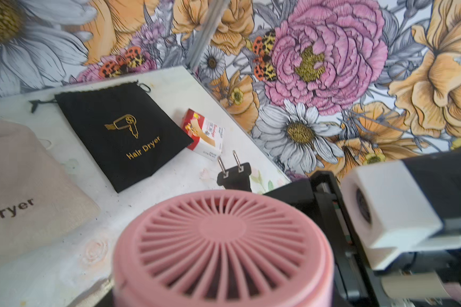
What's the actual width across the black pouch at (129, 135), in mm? 199
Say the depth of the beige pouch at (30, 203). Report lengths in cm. 24.6
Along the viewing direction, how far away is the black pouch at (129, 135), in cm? 44.2
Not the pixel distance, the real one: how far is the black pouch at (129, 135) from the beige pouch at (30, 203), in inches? 8.9
